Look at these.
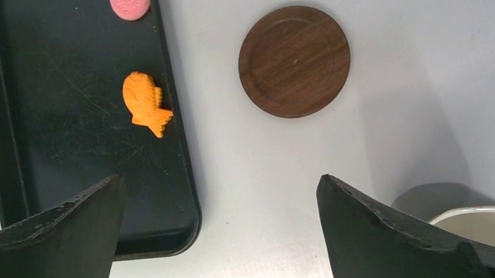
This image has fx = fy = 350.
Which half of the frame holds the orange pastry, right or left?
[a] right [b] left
[b] left
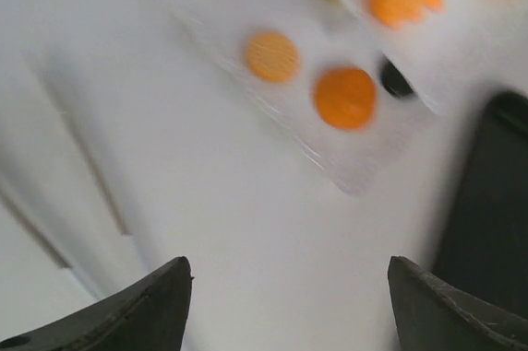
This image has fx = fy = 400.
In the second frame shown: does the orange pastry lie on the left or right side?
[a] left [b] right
[b] right
